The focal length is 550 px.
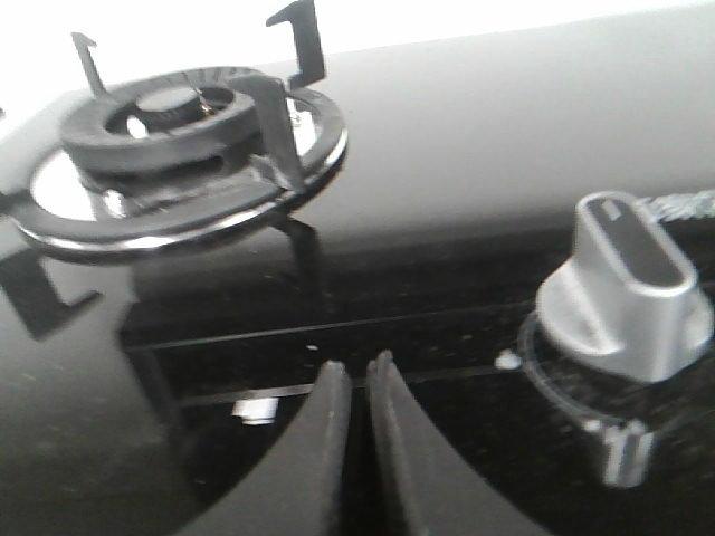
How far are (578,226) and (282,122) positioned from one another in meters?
0.131

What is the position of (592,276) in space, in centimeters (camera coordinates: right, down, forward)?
(6.2, 0.8, 14.6)

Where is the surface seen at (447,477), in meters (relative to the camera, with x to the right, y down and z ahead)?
(0.012, 0.031, 0.074)

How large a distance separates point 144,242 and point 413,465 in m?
0.213

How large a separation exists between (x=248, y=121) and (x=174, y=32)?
321 mm

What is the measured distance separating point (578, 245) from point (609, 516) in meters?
0.068

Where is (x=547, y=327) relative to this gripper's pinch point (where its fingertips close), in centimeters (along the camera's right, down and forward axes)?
(5.3, -1.0, 3.7)

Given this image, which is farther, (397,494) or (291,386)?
(291,386)

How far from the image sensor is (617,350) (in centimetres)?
13.7

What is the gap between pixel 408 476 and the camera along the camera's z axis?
2.90 inches

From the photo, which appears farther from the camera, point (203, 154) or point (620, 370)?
point (203, 154)

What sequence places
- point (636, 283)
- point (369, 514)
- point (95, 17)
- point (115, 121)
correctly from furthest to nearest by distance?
point (95, 17) > point (115, 121) > point (636, 283) > point (369, 514)

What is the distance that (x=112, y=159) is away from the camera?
0.289 meters

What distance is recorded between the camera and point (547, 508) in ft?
0.412

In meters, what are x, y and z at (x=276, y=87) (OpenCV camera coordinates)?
(-0.033, -0.063, 0.221)

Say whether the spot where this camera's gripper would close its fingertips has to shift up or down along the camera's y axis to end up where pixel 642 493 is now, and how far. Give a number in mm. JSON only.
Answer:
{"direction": "down", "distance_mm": 23}

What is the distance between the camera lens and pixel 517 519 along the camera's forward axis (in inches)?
2.58

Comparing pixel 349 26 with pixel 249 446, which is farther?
pixel 349 26

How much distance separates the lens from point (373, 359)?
17.2 cm

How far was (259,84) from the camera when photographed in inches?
8.78

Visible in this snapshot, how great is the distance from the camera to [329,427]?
85 mm

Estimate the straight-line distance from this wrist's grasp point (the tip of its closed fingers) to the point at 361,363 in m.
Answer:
0.055

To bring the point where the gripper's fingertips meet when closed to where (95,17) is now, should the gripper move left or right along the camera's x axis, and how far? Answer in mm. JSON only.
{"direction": "left", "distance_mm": 255}

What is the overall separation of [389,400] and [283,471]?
0.085 feet

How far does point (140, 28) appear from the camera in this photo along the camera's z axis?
54.8cm

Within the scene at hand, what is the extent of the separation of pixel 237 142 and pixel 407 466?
243mm

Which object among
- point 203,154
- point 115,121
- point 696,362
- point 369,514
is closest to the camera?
point 369,514
